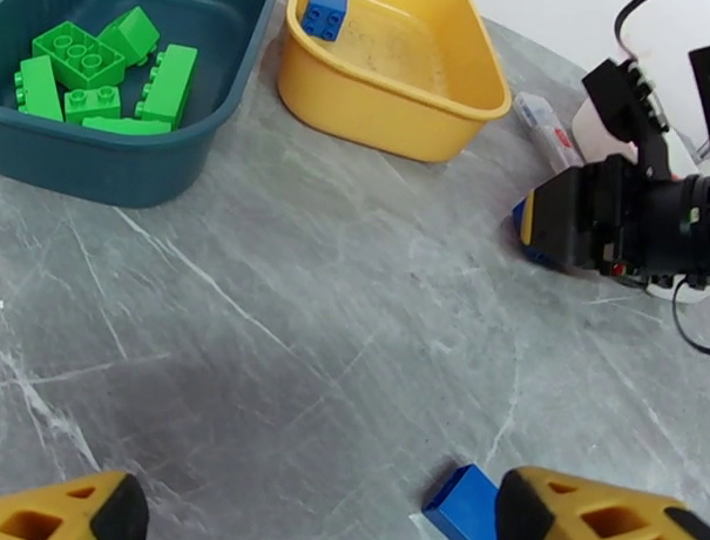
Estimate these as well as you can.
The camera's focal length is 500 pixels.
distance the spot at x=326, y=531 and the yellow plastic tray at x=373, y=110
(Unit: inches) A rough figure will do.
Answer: 9 inches
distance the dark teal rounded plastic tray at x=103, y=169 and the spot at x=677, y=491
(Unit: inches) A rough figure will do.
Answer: 17 inches
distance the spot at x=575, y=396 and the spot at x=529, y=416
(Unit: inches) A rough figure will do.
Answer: 2 inches
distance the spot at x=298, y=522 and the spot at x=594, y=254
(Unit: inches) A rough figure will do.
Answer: 9 inches
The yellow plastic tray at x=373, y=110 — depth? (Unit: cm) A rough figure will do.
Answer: 29 centimeters
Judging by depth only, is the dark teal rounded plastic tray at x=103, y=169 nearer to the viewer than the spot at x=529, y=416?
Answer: yes
